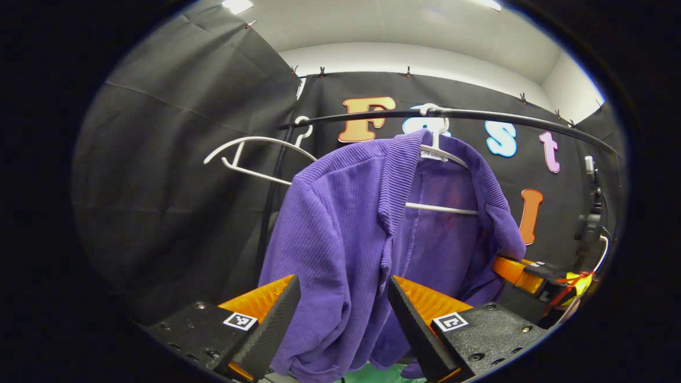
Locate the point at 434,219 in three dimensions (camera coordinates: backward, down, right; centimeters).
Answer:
(-26.5, 5.2, 14.9)

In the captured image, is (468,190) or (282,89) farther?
(282,89)

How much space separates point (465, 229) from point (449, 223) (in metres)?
0.033

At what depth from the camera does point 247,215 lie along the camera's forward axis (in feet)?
2.508

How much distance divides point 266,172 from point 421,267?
0.822m

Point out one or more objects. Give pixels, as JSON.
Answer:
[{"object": "black rail", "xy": [499, 117]}, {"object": "white plastic hanger", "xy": [441, 152]}, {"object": "empty white hanger", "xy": [255, 158]}]

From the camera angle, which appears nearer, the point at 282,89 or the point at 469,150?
the point at 469,150

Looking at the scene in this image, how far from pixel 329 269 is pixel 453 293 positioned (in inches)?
9.26

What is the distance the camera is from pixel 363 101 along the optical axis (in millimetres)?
905

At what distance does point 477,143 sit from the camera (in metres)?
0.676

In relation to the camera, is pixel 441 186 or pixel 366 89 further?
pixel 366 89

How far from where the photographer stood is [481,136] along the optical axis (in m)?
0.670

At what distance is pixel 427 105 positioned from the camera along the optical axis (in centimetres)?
26.0

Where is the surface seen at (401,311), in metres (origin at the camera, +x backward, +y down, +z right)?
(-0.094, 0.090, 0.040)

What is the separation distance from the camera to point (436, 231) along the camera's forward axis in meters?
0.262

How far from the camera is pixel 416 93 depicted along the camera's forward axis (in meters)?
0.823

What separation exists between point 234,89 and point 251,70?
175mm

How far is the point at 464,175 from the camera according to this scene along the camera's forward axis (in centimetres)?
25.5
